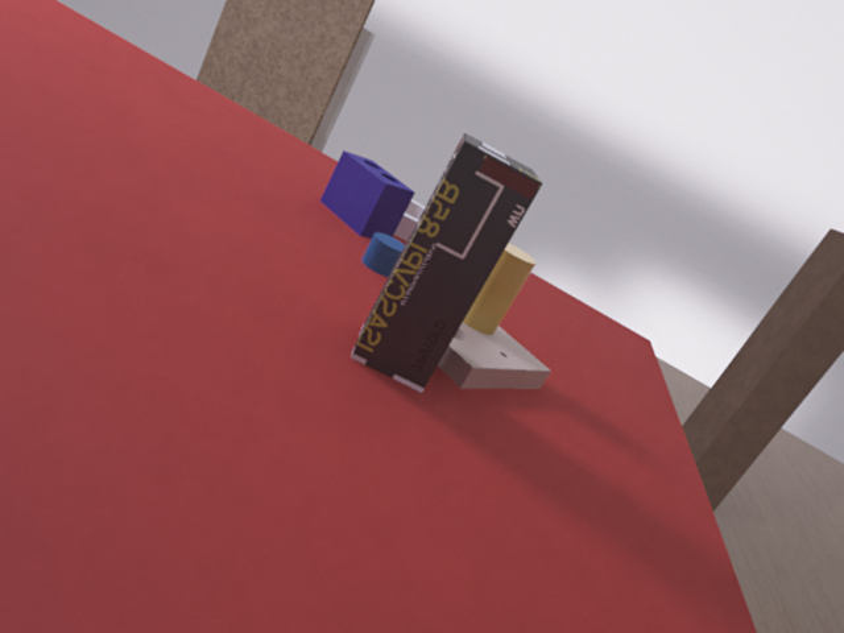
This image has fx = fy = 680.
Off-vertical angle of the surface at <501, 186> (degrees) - 0 degrees
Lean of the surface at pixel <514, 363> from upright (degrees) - 88 degrees
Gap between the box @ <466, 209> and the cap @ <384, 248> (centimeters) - 13 cm
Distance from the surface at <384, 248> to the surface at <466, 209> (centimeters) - 21 cm
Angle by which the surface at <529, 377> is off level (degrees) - 89 degrees
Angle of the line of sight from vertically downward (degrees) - 71 degrees
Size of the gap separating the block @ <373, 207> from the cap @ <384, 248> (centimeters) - 6 cm
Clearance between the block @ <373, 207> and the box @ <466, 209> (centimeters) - 21 cm
